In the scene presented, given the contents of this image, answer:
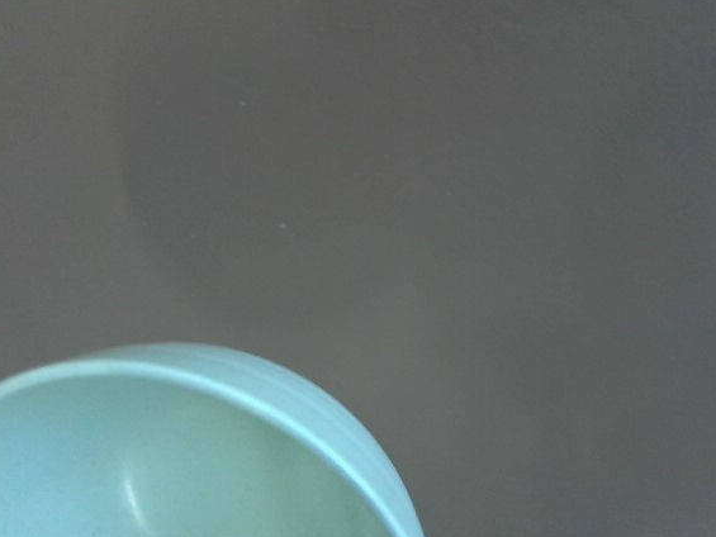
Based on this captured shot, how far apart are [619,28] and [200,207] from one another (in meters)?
0.191

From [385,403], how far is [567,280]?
102mm

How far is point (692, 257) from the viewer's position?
0.212m

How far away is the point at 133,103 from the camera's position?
277 millimetres

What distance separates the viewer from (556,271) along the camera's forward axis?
0.231 meters

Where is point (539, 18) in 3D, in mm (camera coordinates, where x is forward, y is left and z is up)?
(208, -65, 89)

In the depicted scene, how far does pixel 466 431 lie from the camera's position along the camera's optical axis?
26.5cm

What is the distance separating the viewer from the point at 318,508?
17.6 cm

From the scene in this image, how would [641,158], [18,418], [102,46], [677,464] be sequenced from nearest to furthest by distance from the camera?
[18,418] → [641,158] → [677,464] → [102,46]

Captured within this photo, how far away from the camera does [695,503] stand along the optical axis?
0.777ft

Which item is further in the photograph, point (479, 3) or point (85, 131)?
point (85, 131)

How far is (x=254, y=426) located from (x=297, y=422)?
0.030 meters

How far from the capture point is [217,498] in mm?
180

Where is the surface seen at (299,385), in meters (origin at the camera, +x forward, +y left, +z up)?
(0.170, 0.017, -0.034)

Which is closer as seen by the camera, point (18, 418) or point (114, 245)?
point (18, 418)

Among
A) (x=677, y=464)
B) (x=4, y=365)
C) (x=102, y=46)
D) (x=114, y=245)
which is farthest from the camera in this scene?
(x=4, y=365)

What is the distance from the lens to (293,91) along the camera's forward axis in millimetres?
248

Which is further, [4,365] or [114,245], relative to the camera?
[4,365]

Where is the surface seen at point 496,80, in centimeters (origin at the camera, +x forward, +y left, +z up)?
(21.9, -5.2, 7.1)

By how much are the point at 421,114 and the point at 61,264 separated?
0.705 feet

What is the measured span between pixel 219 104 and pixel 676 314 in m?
0.208

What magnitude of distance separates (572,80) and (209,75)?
151 millimetres

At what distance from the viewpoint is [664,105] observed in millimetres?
202
